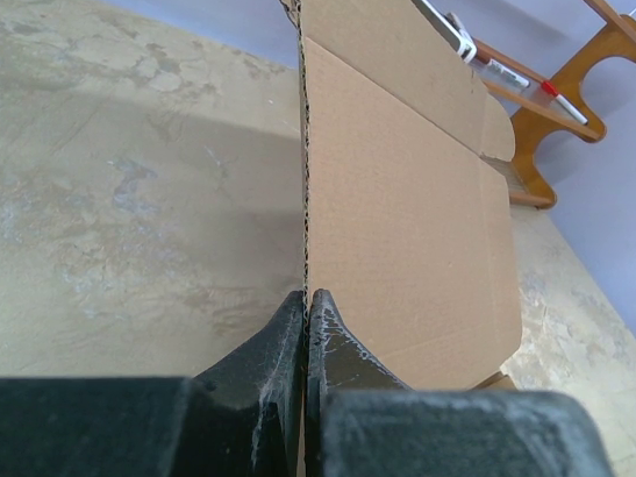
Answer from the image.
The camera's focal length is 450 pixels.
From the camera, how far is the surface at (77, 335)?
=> 27.0 centimetres
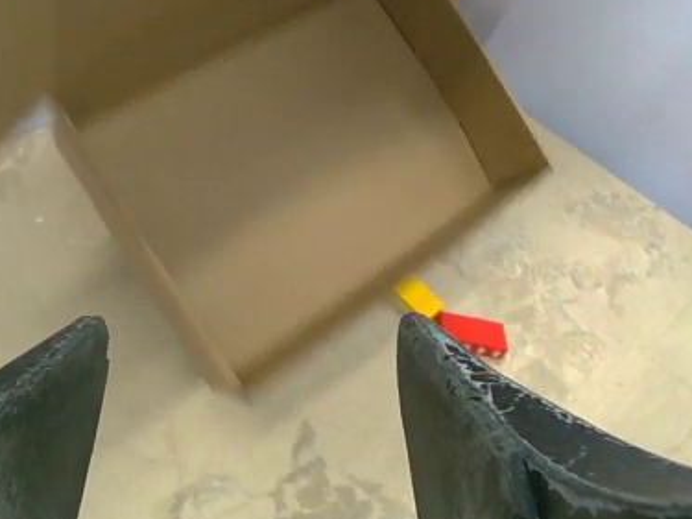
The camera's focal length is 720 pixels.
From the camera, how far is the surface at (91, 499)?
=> 44.4 centimetres
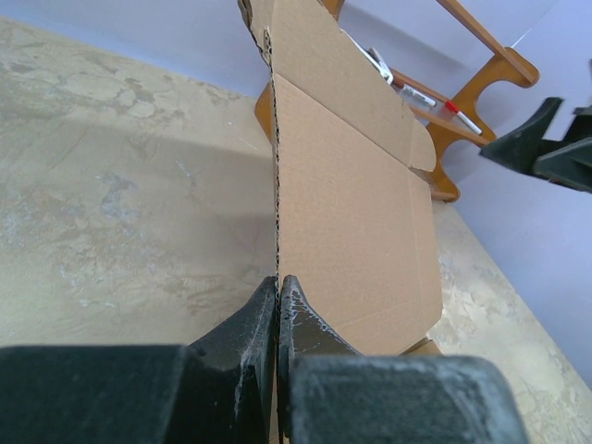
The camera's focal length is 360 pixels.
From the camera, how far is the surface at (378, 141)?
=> 32.1 centimetres
